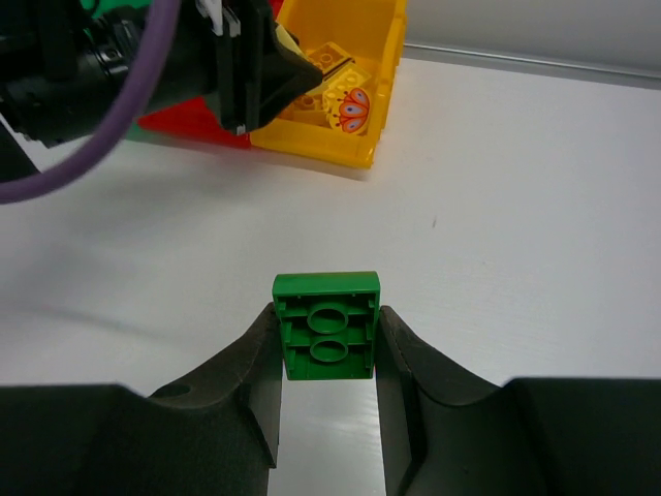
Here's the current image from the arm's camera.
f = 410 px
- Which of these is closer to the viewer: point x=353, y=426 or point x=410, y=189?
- point x=353, y=426
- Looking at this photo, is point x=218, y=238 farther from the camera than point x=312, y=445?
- yes
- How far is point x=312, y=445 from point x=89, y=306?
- 0.230 meters
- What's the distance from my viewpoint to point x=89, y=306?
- 0.358 meters
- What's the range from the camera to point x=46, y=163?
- 0.424 meters
